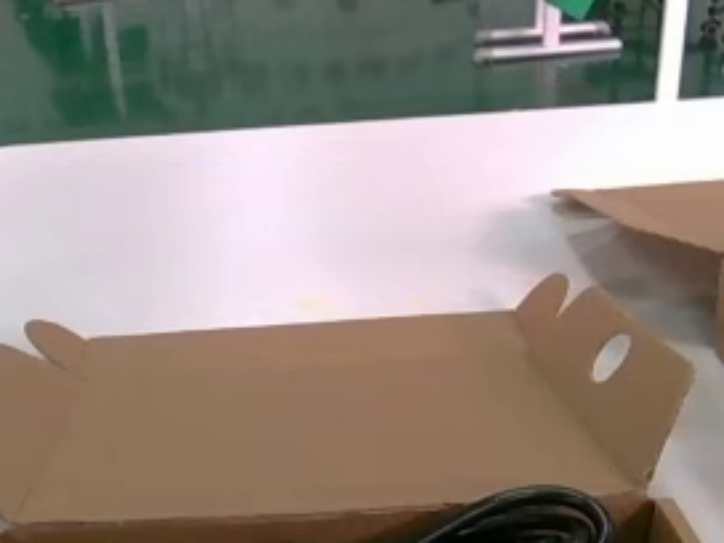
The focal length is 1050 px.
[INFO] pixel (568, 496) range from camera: 0.36 m
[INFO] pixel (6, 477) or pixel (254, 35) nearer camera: Pixel (6, 477)
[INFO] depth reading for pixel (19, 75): 3.89 m
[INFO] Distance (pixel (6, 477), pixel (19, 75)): 3.77 m
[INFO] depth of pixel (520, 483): 0.39 m
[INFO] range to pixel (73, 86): 3.73 m
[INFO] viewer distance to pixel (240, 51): 3.99 m
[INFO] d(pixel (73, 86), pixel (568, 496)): 3.63 m
